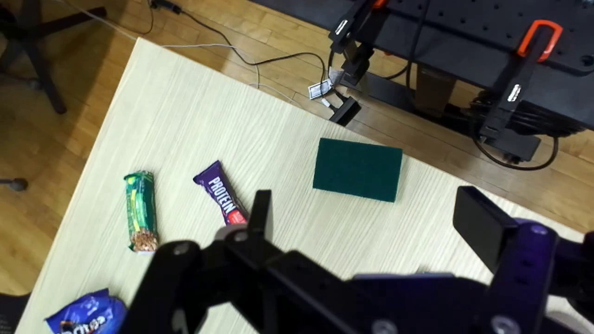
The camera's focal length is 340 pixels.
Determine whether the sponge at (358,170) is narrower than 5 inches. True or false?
true
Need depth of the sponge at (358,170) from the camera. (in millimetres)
The camera is 438 millimetres from the sponge at (358,170).
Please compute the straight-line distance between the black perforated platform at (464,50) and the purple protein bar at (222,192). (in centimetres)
Roughly 36.2 centimetres in a straight line.
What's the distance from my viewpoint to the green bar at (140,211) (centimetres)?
Around 53.7 centimetres.
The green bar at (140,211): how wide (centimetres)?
Roughly 4.5 centimetres.
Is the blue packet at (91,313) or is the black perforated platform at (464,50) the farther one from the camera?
I'd go with the blue packet.
